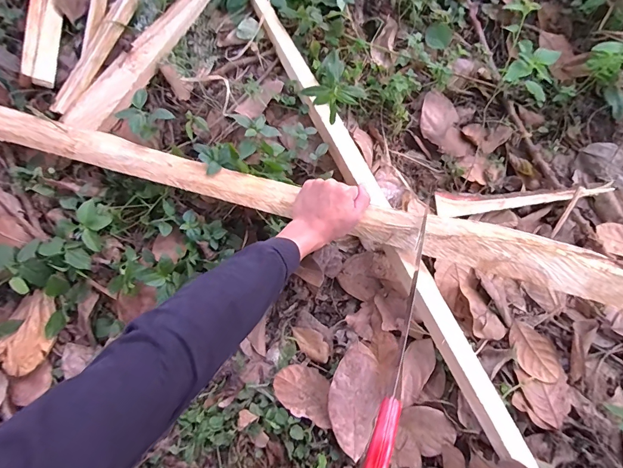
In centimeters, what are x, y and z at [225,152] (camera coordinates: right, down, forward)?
(-13.5, -12.9, 60.1)

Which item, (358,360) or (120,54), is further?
(120,54)

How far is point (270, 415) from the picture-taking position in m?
0.567

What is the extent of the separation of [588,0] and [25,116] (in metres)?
1.043

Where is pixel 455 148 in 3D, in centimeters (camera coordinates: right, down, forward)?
(26.1, -15.4, 66.2)

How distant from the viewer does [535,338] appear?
1.983ft

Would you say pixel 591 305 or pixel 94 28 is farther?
pixel 94 28

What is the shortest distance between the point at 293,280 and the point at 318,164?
20.8 centimetres

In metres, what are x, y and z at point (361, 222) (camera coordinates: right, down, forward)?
(0.076, -0.017, 0.558)

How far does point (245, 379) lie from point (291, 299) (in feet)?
0.468

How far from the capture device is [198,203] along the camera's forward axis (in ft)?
2.156

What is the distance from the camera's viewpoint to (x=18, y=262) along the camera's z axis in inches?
23.27

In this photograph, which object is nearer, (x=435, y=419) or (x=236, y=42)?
(x=435, y=419)

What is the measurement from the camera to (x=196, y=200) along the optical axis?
656mm

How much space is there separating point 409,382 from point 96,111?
687 millimetres

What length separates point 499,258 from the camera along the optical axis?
1.752ft

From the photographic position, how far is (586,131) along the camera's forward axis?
2.252ft

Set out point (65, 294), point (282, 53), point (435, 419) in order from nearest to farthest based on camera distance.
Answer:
1. point (435, 419)
2. point (65, 294)
3. point (282, 53)

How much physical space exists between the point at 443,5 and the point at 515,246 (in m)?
0.509

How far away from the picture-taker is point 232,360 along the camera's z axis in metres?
0.602

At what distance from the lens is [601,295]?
52.2 cm

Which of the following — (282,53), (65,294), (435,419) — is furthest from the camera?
(282,53)

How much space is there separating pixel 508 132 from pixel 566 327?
14.10 inches
